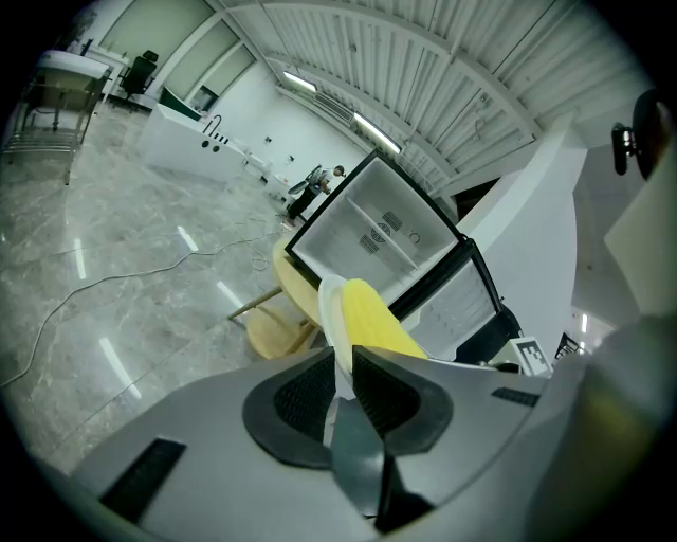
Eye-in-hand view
3D dist the surface at (280,222) to the surface at (455,165): 3.33 meters.
3D dist the surface at (268,301) to the surface at (330,141): 4.40 meters.
3D dist the surface at (354,415) to the surface at (351,147): 5.01 meters.
the surface at (354,415) depth estimate: 0.71 meters.
depth at the surface at (455,165): 2.11 meters.
